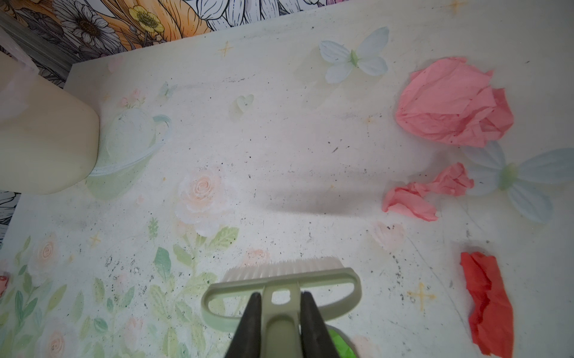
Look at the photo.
1. Need depth of the large pink scrap from the camera. (Unit: centimetres) A rough figure will do.
Around 22 centimeters
2. What distance is the smaller pink scrap from the camera at (centimetres)? A rough figure will do.
Around 23 centimeters
3. Is there a red scrap in this image?
Yes
4. In this image, is the point at (363, 335) over 38 centimeters away from the camera?
No
